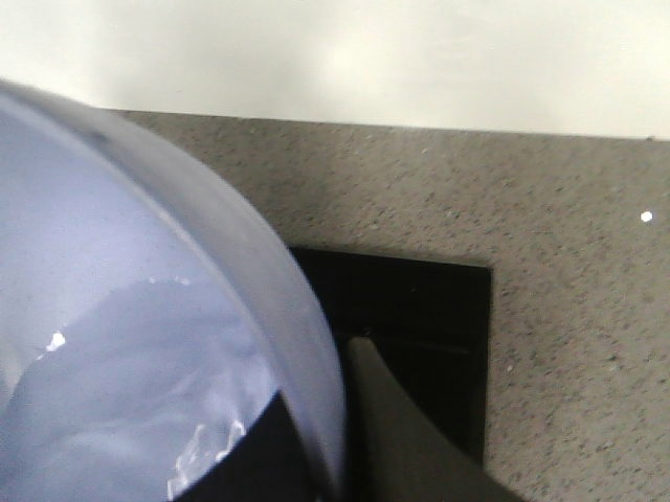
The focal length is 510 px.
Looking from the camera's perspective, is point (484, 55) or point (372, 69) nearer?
point (484, 55)

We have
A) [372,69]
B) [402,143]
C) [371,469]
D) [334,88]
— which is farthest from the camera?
[402,143]

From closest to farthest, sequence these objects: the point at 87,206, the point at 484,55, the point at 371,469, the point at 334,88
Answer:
1. the point at 371,469
2. the point at 87,206
3. the point at 484,55
4. the point at 334,88

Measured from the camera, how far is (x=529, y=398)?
306mm

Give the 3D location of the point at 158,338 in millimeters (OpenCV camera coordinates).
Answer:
(-56, 30, 159)

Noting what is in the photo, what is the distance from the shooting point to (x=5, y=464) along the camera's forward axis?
0.501 feet

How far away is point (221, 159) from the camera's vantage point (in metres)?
0.398

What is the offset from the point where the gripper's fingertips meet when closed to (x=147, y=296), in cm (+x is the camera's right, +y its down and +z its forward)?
(-5.9, -1.4, 4.1)

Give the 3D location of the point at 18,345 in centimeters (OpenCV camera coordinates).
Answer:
(-9.9, 3.3, 15.9)

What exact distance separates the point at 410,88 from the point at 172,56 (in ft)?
0.542

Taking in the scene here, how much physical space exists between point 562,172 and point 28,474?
1.140ft

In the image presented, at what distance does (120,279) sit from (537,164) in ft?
0.995

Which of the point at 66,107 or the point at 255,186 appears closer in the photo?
the point at 66,107

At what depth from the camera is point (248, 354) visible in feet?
0.484

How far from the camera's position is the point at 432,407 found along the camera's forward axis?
30.5 centimetres

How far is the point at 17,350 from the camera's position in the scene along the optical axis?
15.9 centimetres

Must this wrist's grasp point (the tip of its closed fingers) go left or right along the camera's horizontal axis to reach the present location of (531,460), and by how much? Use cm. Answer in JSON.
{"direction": "right", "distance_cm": 10.8}

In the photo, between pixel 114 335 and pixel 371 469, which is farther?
pixel 114 335

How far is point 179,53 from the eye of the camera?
1.149 feet

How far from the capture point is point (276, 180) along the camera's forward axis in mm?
386

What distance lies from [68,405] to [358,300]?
0.656 feet

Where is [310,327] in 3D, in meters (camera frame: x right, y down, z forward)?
(-0.005, 0.016, 0.092)

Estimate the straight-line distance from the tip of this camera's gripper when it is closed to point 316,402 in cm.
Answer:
3.2

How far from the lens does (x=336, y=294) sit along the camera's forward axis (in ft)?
1.108

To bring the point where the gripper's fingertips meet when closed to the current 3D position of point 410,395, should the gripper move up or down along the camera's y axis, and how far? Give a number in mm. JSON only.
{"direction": "down", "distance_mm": 62}

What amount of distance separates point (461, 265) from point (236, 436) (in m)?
0.225

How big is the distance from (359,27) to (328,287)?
0.163 metres
